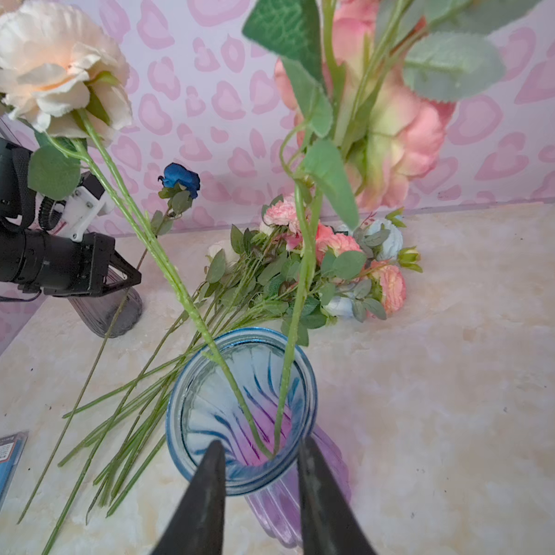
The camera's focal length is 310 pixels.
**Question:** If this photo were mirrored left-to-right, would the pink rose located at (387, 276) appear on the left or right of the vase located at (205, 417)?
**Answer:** left

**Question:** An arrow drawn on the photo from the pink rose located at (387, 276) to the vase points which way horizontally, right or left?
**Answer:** left

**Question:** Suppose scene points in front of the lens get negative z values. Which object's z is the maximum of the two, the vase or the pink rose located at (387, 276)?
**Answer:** the vase

